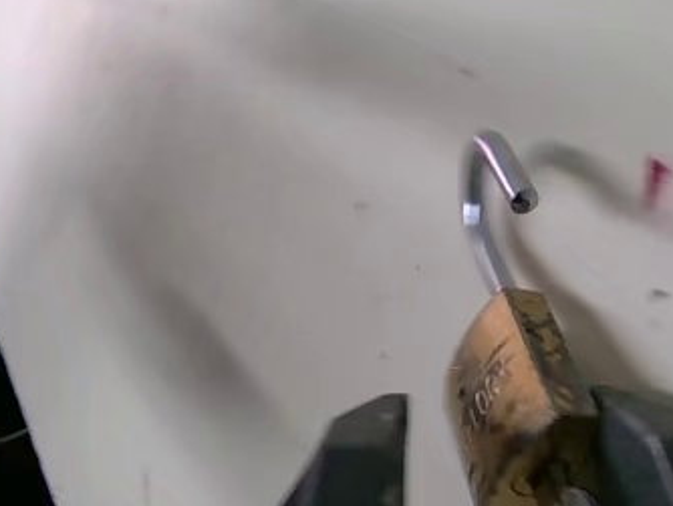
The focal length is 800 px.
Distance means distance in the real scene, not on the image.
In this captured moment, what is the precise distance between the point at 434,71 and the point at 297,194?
0.148 ft

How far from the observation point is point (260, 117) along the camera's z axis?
19.9cm

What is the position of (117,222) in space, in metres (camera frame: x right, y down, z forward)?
(-0.068, -0.009, 0.260)

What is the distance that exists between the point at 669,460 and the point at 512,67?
0.08 m

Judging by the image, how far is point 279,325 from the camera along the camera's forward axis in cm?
17.5

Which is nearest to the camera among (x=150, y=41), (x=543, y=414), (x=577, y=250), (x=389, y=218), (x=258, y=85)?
(x=543, y=414)

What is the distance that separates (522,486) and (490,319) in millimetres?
22

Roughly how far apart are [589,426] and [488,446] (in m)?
0.01

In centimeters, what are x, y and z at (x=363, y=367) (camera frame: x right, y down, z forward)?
(0.5, 2.2, 14.7)

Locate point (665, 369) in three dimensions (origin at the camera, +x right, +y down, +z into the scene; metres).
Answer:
(0.043, 0.015, 0.098)

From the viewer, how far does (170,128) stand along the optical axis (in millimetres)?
243

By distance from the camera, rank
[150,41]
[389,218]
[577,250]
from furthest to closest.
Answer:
[150,41] → [389,218] → [577,250]

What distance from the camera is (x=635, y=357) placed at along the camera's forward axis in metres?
0.10

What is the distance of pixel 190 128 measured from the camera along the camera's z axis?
23.2 cm

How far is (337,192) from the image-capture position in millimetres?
166

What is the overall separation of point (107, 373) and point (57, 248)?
0.257 feet

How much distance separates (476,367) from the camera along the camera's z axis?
0.327ft

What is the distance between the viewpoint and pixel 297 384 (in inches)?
6.49

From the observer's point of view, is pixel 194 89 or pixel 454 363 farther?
pixel 194 89

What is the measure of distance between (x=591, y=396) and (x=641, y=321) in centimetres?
1.9

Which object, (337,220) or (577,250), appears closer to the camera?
(577,250)

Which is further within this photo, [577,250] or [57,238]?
[57,238]

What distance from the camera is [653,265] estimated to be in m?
0.10
